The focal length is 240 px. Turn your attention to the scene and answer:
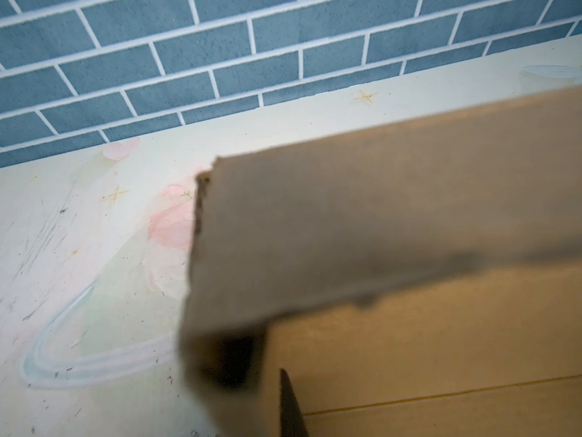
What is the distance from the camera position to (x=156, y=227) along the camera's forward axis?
0.232 m

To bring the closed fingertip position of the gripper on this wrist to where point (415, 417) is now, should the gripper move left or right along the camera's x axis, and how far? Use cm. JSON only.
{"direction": "right", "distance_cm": 7.5}

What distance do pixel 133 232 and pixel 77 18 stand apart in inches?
9.91

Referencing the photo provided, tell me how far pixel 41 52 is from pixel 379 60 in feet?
1.469

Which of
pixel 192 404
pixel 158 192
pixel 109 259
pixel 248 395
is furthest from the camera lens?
pixel 158 192

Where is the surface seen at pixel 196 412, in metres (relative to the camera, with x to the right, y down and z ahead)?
(-0.057, 0.108, 0.133)

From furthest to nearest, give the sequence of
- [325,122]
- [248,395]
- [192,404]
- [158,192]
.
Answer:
[325,122] → [158,192] → [192,404] → [248,395]

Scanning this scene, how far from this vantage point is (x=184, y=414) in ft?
0.435

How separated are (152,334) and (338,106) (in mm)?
323

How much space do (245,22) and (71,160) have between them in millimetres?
292

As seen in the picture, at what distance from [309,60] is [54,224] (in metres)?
0.376

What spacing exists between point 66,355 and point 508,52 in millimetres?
597

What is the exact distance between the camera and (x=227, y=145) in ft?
1.013

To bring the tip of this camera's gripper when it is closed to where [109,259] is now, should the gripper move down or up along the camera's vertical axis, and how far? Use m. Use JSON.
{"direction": "up", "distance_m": 0.023}

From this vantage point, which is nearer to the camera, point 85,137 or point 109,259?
point 109,259

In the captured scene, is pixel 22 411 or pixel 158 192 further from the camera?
pixel 158 192

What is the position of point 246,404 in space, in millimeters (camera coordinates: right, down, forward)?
(-13, 52, 68)

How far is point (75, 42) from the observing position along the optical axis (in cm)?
29.3

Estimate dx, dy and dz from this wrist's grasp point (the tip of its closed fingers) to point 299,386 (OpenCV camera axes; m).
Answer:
(0.013, 0.014, 0.019)

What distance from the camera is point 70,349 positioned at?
16.1 centimetres

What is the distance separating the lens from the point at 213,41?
1.075ft

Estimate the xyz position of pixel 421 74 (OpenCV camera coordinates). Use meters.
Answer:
(0.176, -0.182, 0.372)

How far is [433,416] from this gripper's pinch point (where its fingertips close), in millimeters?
100

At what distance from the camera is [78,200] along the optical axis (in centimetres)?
27.0

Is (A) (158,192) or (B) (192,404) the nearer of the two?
(B) (192,404)

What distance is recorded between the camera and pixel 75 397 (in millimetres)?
141

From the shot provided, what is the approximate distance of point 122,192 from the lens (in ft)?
0.889
